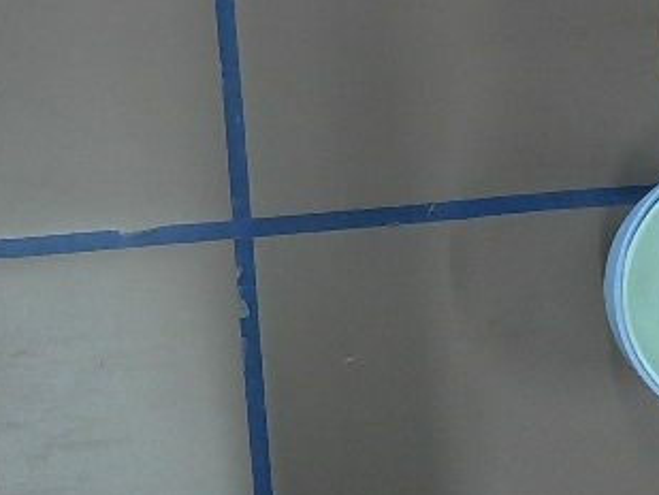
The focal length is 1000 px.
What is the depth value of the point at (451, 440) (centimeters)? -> I'd estimate 55.2 cm.
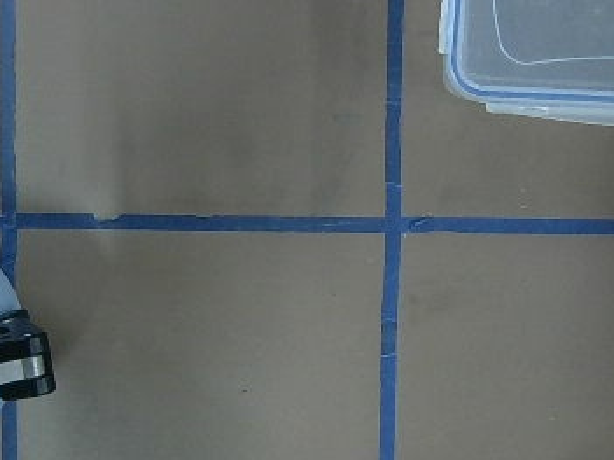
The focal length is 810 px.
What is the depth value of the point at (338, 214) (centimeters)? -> I'd estimate 51.7 cm.
